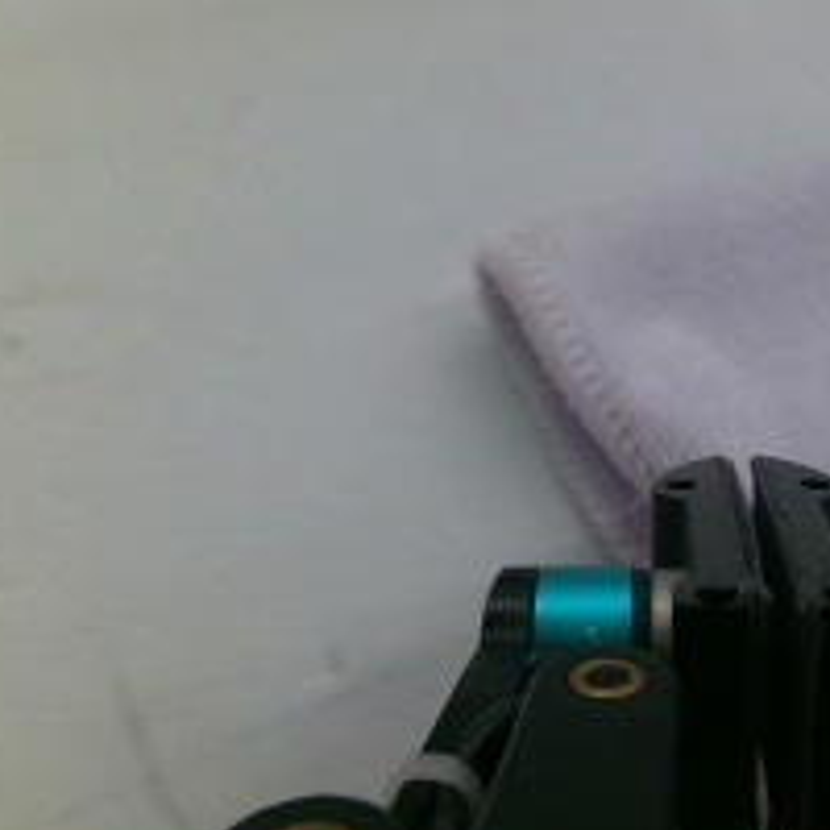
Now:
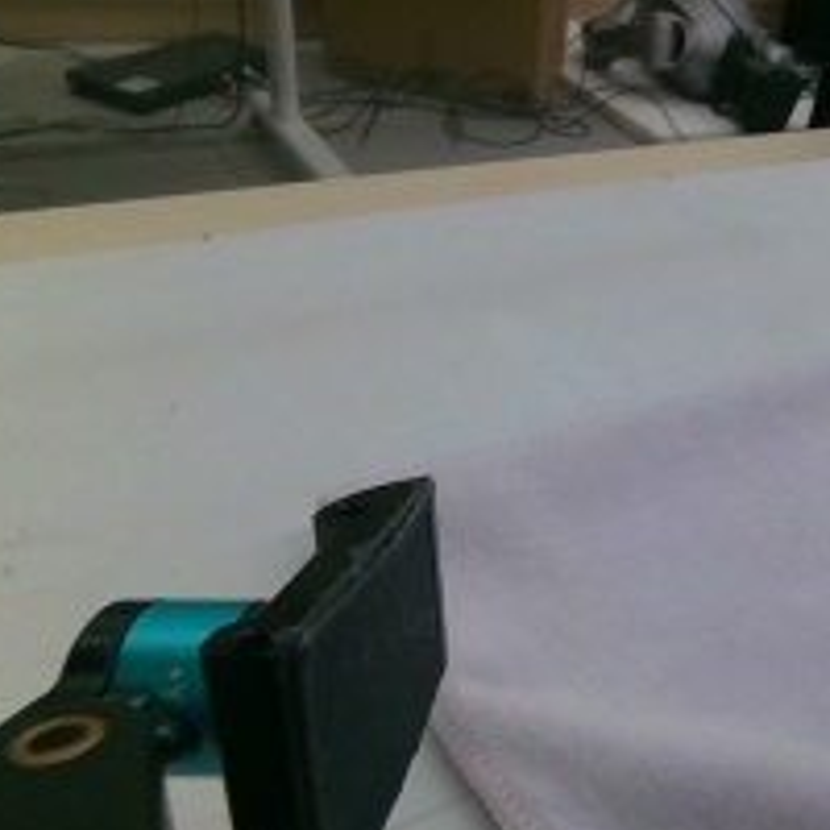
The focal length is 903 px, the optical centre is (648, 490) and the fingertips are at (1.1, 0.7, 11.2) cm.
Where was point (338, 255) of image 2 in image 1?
out of view
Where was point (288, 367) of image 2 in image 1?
[423, 47]
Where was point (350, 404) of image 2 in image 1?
[514, 105]
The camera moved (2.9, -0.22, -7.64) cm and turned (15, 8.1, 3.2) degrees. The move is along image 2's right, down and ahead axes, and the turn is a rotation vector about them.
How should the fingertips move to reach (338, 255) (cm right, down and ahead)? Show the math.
In image 1: out of view, so can't triangulate
Depth by eye ≈ 31.4 cm
Right of the camera = (x − centre x) × depth / focal length = (338 − 648) × 31.4 / 903 = -10.8 cm
Down from the camera = (y − centre y) × depth / focal length = (255 − 490) × 31.4 / 903 = -8.2 cm
From the fingertips = (right, down, depth) − fingertips = (-10.8, -8.2, 31.4) − (1.1, 0.7, 11.2) = (-11.9, -8.9, 20.2) cm
If I closed now, would that point be between the fingertips? no
